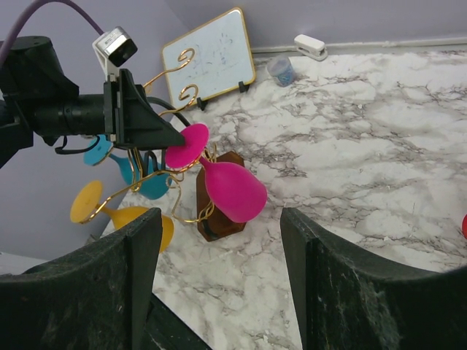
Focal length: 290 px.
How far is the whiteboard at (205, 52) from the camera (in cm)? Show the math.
Actual span: about 21.2 cm
Edges: (196, 28), (220, 93)
Apparent span = sqrt((220 - 196)^2 + (93 - 28)^2) = 69 px
Depth = focal length * actual span / apparent span = 290 * 21.2 / 69 = 89.1 cm
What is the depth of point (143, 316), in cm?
11.5
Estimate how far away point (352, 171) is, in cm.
53.9
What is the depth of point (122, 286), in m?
0.09
